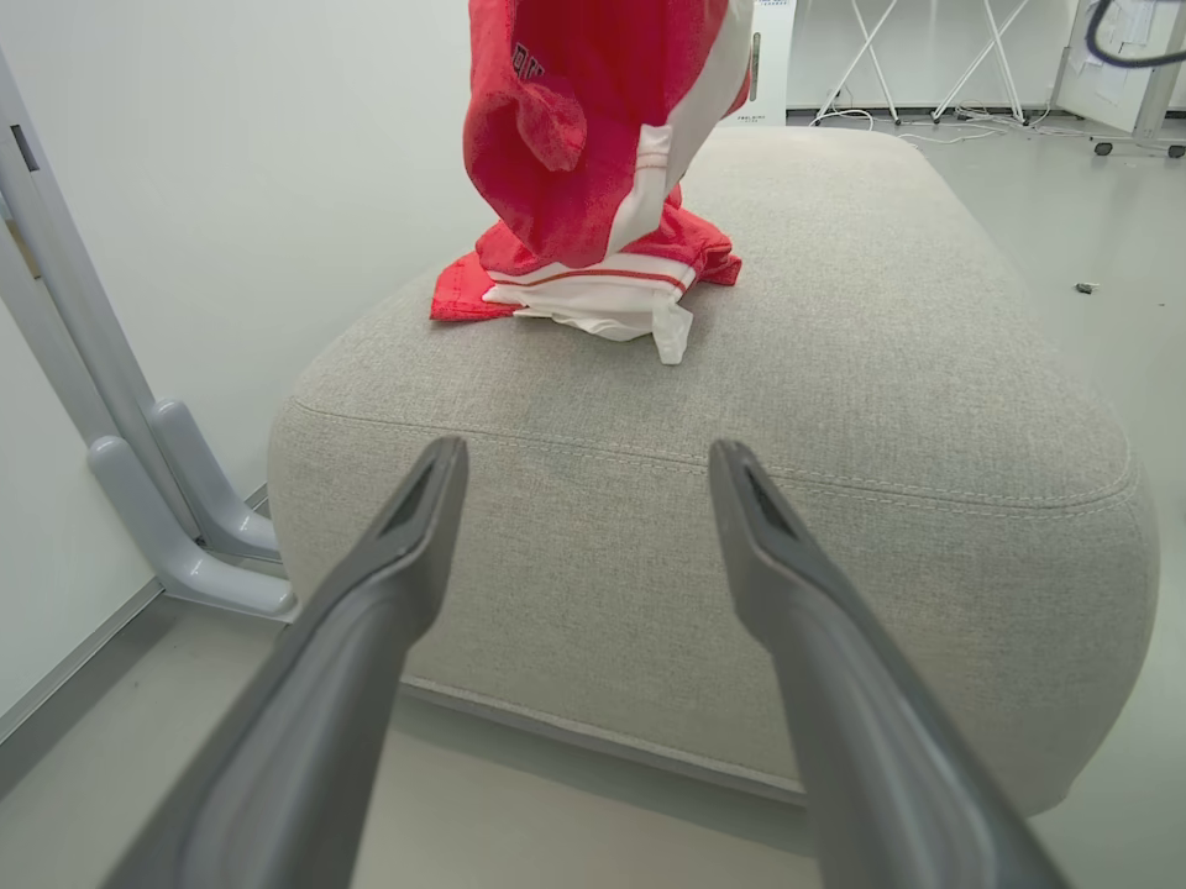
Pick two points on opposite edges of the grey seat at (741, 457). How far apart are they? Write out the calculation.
Real span: about 49.0 cm
Opposite edges: (276, 420), (1149, 491)
Span in pixels = sqrt((1149 - 276)^2 + (491 - 420)^2) = 876 px
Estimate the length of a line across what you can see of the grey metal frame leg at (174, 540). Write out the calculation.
Real span: about 20.4 cm
Opposite edges: (89, 466), (261, 616)
Span in pixels = sqrt((261 - 89)^2 + (616 - 466)^2) = 228 px
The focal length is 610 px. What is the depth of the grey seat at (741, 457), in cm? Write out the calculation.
Distance from the camera = focal length * real span / span in pixels = 610 * 49.0 / 876 = 34.1 cm
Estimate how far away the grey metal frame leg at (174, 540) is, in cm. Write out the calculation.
Distance from the camera = focal length * real span / span in pixels = 610 * 20.4 / 228 = 54.6 cm
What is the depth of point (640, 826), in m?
0.453
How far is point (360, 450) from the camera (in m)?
0.369
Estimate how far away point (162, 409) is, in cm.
58.1
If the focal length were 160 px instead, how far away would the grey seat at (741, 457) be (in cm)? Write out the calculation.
Distance from the camera = focal length * real span / span in pixels = 160 * 49.0 / 876 = 8.9 cm
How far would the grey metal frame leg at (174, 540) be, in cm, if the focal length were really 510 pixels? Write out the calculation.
Distance from the camera = focal length * real span / span in pixels = 510 * 20.4 / 228 = 45.6 cm
